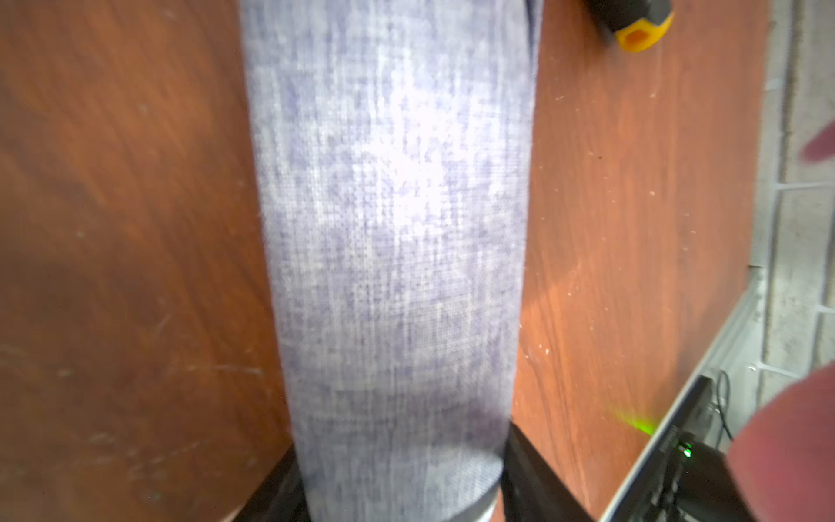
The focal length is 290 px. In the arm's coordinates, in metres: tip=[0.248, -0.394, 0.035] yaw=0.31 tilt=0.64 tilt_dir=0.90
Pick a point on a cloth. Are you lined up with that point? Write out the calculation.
Cloth: pixel (389, 89)
Spot straight below the gripper: (414, 428)
Gap right in the picture: about -0.022 m
Gap up in the picture: about 0.083 m
Picture right, in the arm's axes = (cos(yaw), sin(yaw)) = (cos(0.31), sin(0.31)) = (0.952, 0.305)
Picture up, in the arm's axes = (-sin(yaw), cos(yaw)) = (-0.305, 0.952)
Move = gap right * picture right + gap up * picture up = -0.022 * (0.952, 0.305) + 0.083 * (-0.305, 0.952) = (-0.046, 0.072) m
Goal = tip + move = (0.248, -0.394) + (-0.046, 0.072) = (0.202, -0.322) m
Distance to move = sqrt((-0.046)^2 + 0.072^2) = 0.085 m
Lined up (within 0.02 m)? 0.085 >= 0.02, so no
